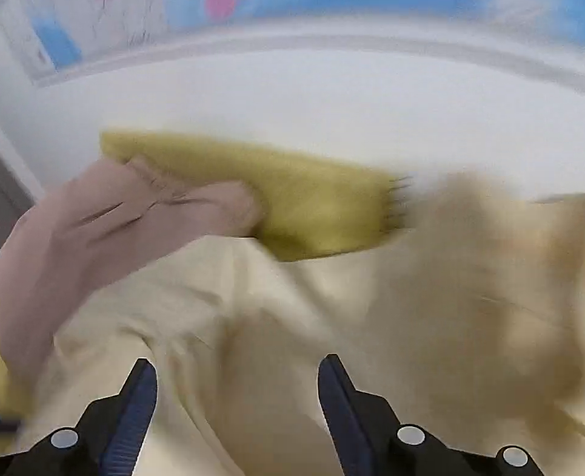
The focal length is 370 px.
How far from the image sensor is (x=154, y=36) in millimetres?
273

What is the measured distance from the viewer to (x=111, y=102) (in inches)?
15.60

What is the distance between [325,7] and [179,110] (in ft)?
0.665

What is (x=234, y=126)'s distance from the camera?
31.0 centimetres

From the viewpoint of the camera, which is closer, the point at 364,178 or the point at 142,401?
the point at 142,401

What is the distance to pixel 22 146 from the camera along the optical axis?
34.61 inches

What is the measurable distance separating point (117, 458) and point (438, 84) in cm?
21.0

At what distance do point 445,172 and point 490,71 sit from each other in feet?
0.249

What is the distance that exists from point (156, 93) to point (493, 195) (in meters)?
0.311

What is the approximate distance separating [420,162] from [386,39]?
0.269 feet

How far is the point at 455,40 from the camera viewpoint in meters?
0.156

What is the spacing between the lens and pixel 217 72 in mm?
273

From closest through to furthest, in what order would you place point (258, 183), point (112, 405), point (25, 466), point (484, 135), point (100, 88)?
1. point (25, 466)
2. point (112, 405)
3. point (484, 135)
4. point (258, 183)
5. point (100, 88)

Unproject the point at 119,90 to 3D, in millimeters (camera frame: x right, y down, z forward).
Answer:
(-189, -172, 368)

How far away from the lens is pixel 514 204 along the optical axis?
19.5 cm

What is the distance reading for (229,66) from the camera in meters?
0.261

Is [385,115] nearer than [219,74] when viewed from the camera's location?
Yes

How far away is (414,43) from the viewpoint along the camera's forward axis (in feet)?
0.556

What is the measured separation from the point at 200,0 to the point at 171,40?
0.059m

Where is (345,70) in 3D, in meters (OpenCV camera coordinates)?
(0.035, -0.102, 0.212)

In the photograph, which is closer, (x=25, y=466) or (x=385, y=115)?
(x=25, y=466)

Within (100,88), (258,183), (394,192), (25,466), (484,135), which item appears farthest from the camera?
(100,88)

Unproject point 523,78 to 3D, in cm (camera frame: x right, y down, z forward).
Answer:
(12.1, -8.3, 15.3)
